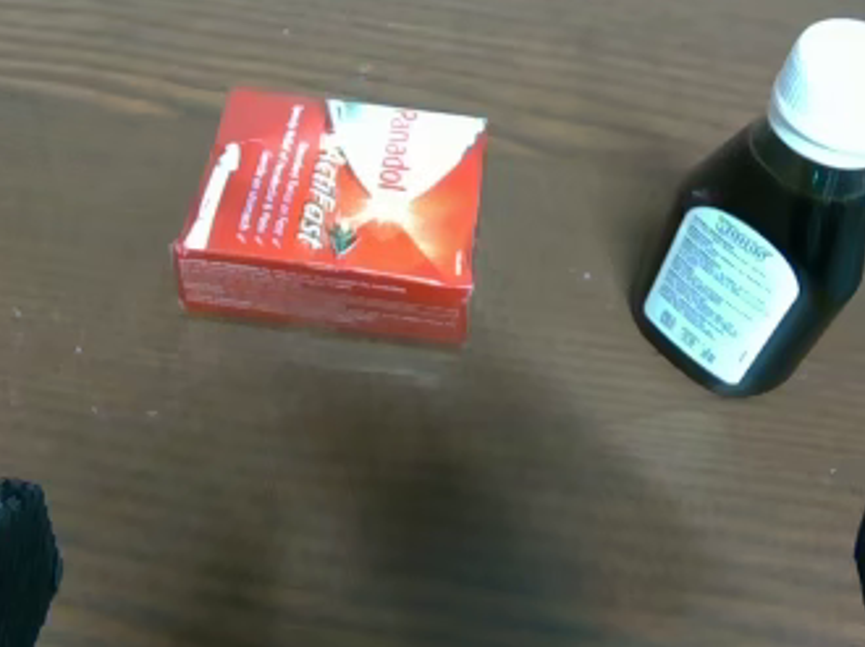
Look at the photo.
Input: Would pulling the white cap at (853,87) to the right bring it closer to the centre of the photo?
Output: no
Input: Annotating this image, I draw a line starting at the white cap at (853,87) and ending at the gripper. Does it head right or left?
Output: left
